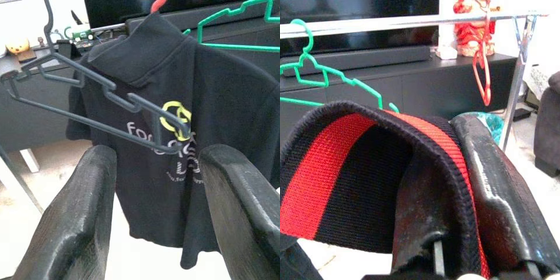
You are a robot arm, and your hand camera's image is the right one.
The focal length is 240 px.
distance from camera to the black-and-red garment @ x=340, y=186?
approx. 8.2 cm
Quick one: depth of pixel x=471, y=45?
approx. 140.0 cm
Pixel x=320, y=172 is how far from the camera?
approx. 7.7 cm
Judging from the image, how far is the black-and-red garment @ x=340, y=186 from pixel x=348, y=165?
approx. 0.8 cm
How far away does pixel x=359, y=176 sit from the point where this was shot?
approx. 8.5 cm
